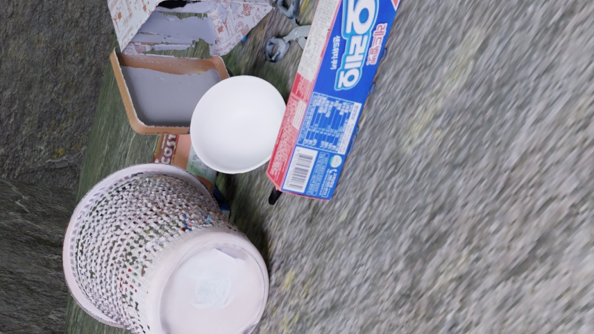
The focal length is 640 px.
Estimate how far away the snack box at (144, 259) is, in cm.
97.3
